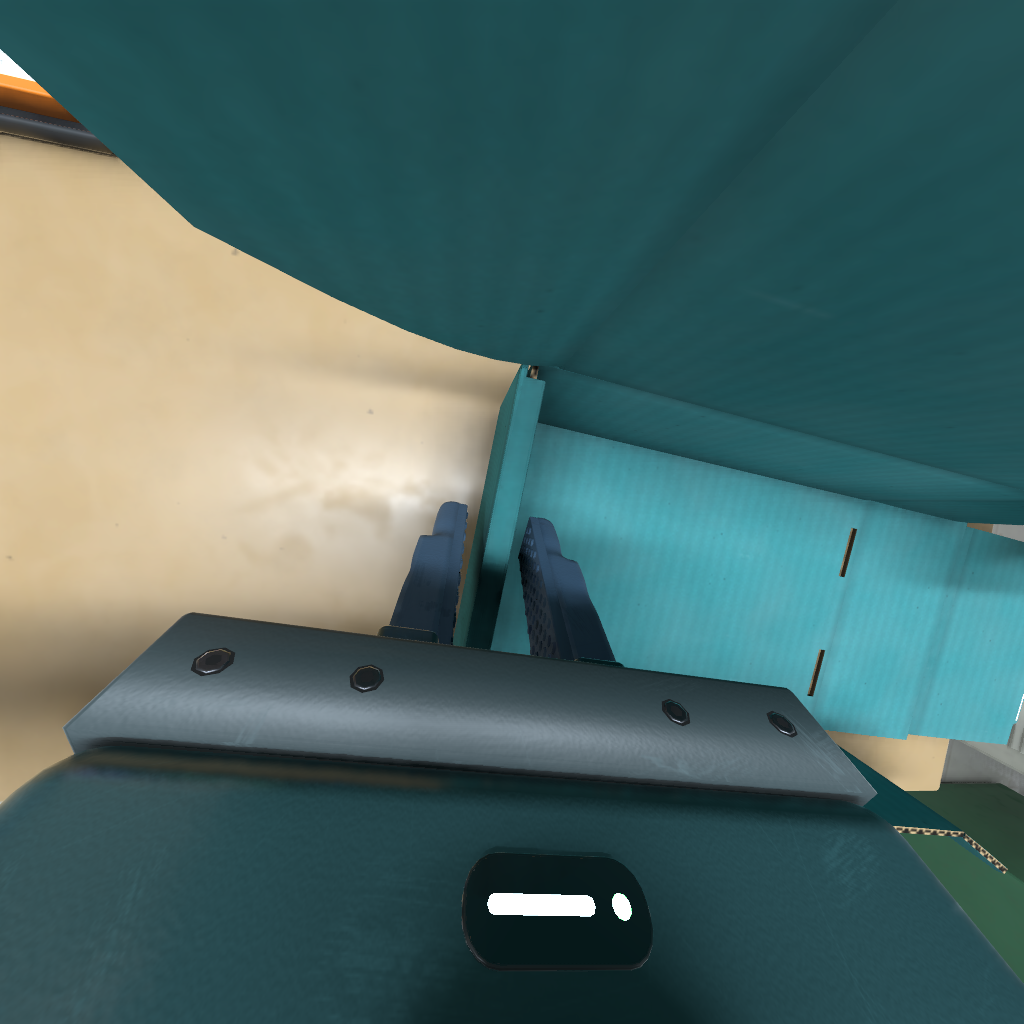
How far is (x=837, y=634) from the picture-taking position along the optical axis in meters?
0.24

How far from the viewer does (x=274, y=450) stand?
0.614ft

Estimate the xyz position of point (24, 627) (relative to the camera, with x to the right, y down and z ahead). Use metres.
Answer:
(-0.238, 0.056, 0.179)

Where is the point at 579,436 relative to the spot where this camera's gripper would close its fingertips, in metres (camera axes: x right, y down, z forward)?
(0.045, -0.050, 0.052)

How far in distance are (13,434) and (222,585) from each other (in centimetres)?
11.3

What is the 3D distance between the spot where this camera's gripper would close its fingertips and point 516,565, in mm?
59

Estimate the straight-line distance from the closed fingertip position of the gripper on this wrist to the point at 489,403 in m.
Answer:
0.08

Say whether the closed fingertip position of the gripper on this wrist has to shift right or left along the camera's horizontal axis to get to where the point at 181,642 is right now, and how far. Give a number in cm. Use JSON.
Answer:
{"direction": "left", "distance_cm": 4.0}

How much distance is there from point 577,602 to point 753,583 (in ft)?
0.59

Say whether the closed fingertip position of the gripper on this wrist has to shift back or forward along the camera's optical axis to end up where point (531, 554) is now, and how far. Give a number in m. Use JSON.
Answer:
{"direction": "back", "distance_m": 0.021}

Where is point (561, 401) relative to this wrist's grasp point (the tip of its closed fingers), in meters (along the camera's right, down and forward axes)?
(0.029, -0.055, 0.004)

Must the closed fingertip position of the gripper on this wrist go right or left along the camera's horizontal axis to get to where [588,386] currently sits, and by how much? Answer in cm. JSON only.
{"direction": "right", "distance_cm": 3.5}

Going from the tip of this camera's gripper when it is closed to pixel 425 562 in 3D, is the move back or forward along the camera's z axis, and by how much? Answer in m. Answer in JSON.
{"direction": "back", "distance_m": 0.048}

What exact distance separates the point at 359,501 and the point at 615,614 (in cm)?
15.9

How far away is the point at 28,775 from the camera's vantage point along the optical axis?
7.29 inches

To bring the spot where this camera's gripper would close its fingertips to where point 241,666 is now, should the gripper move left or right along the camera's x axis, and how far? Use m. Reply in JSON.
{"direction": "left", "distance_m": 0.030}

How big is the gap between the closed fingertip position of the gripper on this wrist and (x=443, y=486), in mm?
60

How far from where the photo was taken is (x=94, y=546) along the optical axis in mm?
180

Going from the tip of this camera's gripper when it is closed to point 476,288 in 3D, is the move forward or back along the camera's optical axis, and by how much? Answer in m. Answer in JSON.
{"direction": "back", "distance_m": 0.084}

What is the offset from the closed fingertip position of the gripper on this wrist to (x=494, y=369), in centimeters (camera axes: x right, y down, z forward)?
(-0.2, -8.5, 4.6)
